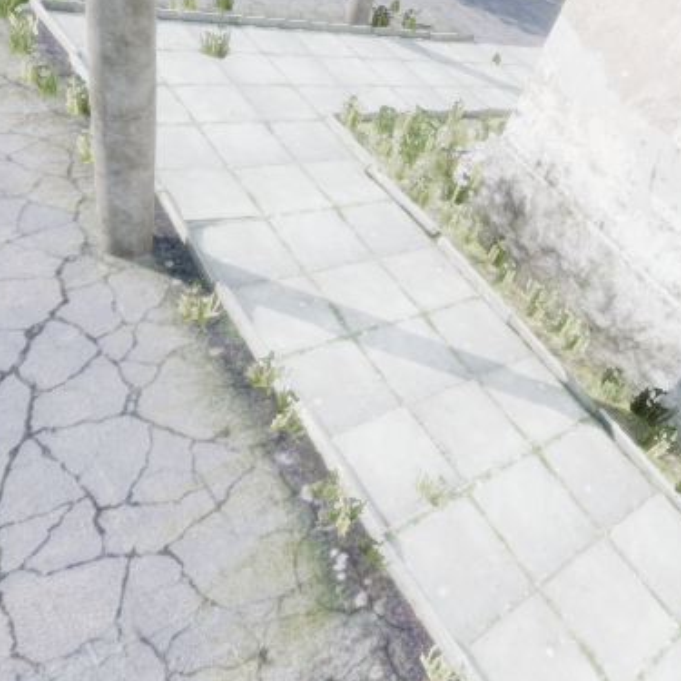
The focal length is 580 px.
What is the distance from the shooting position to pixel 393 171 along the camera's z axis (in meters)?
8.39

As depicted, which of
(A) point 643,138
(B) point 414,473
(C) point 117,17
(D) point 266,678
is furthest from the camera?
(A) point 643,138

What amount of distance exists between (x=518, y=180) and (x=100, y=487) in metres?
5.67

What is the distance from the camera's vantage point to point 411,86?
10.9 m

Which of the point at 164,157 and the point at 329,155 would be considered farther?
the point at 329,155

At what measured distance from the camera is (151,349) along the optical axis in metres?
5.51

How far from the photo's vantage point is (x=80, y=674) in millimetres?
3790

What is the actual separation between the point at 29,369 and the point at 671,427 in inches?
238

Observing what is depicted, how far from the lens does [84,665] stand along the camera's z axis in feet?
12.5

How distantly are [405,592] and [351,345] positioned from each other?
2541 millimetres

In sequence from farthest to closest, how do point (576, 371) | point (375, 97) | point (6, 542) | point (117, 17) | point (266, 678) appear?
point (375, 97) > point (576, 371) > point (117, 17) > point (6, 542) > point (266, 678)

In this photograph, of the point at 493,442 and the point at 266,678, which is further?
the point at 493,442

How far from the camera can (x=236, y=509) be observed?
4681 millimetres

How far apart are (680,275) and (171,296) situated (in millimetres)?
5187

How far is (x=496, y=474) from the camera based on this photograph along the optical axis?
17.8 ft

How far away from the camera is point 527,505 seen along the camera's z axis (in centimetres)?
527

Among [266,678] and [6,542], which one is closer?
[266,678]

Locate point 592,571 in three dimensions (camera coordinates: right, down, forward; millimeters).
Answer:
(2286, 2071, 4964)

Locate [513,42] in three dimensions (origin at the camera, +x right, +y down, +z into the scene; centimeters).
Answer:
(450, -765, 1441)

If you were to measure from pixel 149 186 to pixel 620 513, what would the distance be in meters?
5.53

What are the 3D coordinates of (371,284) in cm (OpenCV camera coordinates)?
(41, -66, 683)

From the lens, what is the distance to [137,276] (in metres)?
6.06

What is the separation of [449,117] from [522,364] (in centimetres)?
545
